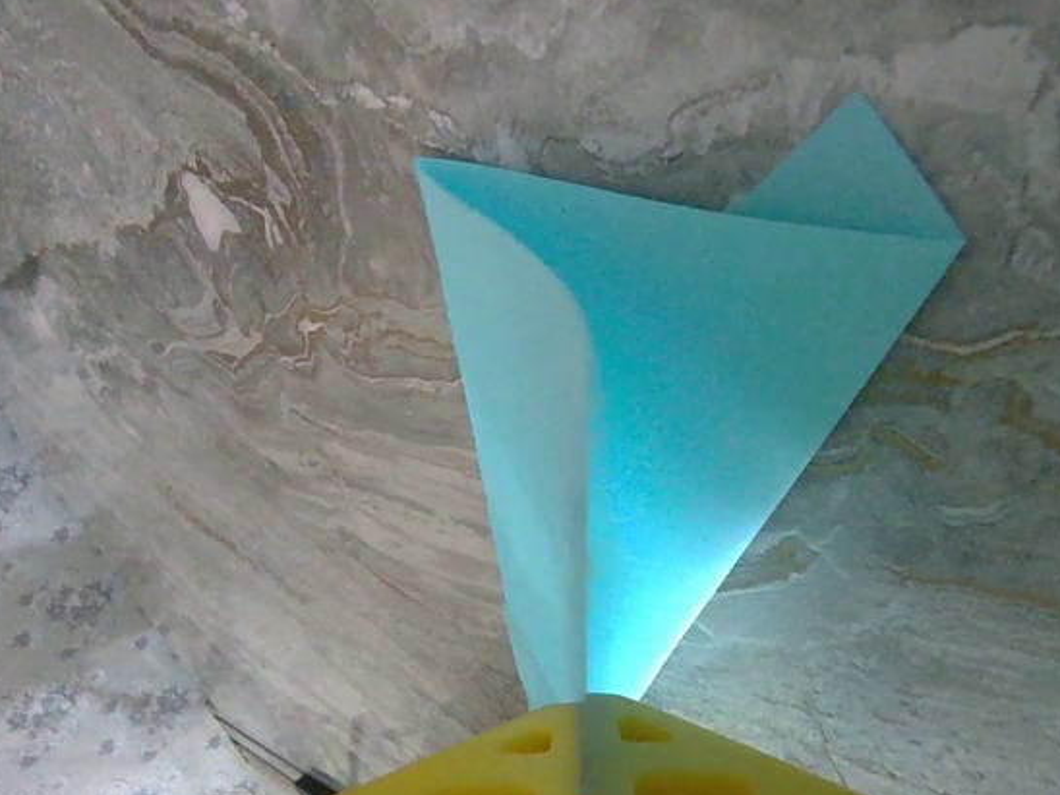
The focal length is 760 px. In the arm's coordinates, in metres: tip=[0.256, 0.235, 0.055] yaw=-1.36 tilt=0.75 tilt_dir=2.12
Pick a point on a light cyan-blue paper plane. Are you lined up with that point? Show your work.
Light cyan-blue paper plane: pixel (662, 356)
Where the gripper would land if lowered straight down: (748, 561)
Error right in the picture ≈ -0.016 m
Error up in the picture ≈ 0.032 m
Picture right, in the arm's axes = (cos(yaw), sin(yaw)) = (cos(-1.36), sin(-1.36)) = (0.209, -0.978)
Picture up, in the arm's axes = (-sin(yaw), cos(yaw)) = (0.978, 0.209)
Move = error right × picture right + error up × picture up = -0.016 × (0.209, -0.978) + 0.032 × (0.978, 0.209) = (0.028, 0.022) m
New position = tip + move = (0.256, 0.235) + (0.028, 0.022) = (0.284, 0.257) m
Distance to move = √(0.028² + 0.022²) = 0.036 m
Lined up (within 0.02 m)? 0.036 ≥ 0.02, so no
